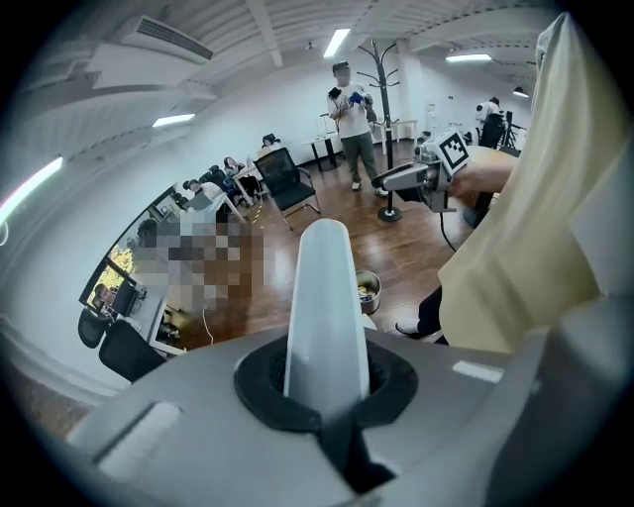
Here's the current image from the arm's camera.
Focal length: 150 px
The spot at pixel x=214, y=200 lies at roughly 6.1 feet from the camera.
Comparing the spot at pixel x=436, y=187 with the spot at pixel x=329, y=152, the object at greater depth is the spot at pixel x=329, y=152.
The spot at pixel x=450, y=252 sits 3.9 feet from the camera.
